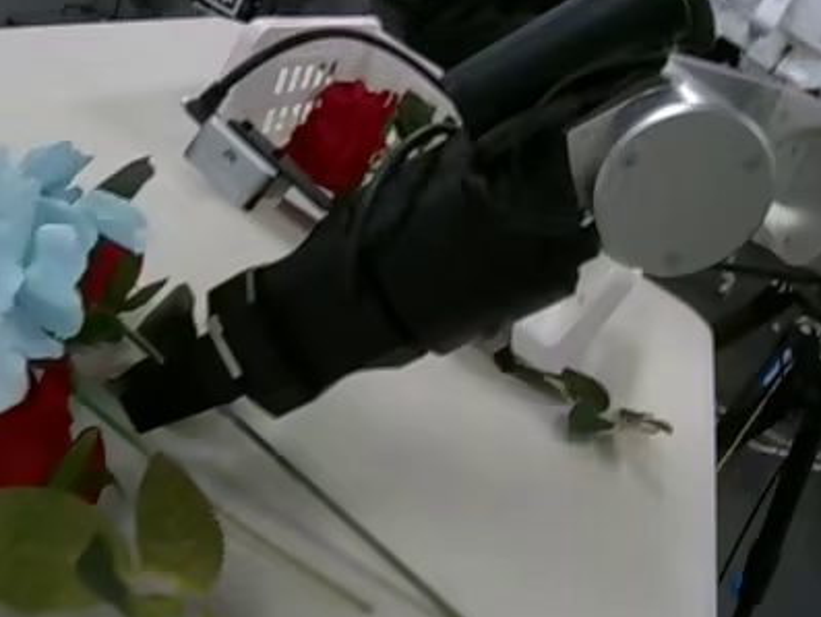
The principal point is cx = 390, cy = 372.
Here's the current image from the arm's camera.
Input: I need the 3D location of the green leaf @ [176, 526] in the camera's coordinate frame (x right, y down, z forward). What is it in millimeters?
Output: (-81, 59, 309)
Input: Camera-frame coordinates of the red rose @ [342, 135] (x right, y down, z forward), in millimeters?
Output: (-40, -196, 670)
